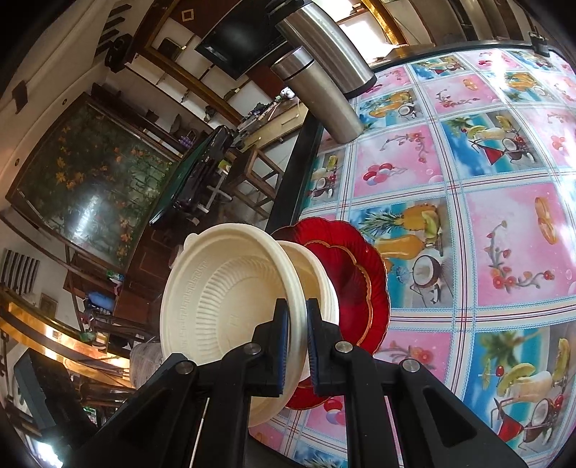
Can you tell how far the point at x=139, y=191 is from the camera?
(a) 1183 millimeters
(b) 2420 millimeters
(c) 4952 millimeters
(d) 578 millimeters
b
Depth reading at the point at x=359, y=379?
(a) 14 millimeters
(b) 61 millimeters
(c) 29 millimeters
b
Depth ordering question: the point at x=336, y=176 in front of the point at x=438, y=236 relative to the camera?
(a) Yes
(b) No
b
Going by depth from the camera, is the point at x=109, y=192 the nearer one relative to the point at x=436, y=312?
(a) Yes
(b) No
b
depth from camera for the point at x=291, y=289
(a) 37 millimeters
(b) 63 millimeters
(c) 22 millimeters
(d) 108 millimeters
d
